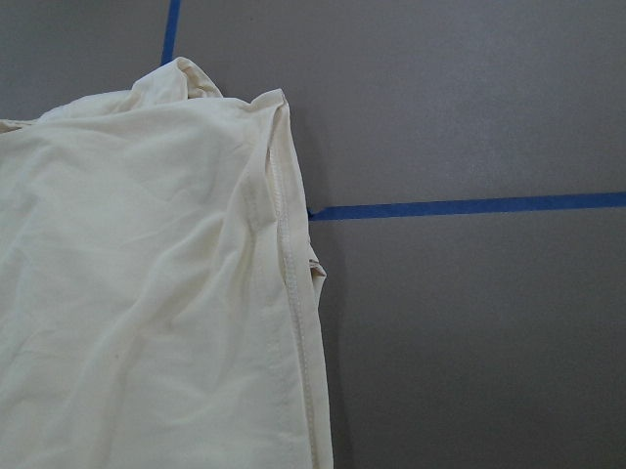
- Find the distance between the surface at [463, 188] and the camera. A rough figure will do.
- Roughly 31 cm from the viewpoint.
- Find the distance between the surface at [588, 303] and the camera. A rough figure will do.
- Roughly 27 cm from the viewpoint.
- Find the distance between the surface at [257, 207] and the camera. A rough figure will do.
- Roughly 31 cm from the viewpoint.
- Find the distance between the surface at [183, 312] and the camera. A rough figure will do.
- Roughly 30 cm from the viewpoint.
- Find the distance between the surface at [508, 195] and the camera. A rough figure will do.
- Roughly 30 cm from the viewpoint.
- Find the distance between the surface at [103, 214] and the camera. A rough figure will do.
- Roughly 34 cm from the viewpoint.
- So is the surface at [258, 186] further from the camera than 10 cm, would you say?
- yes
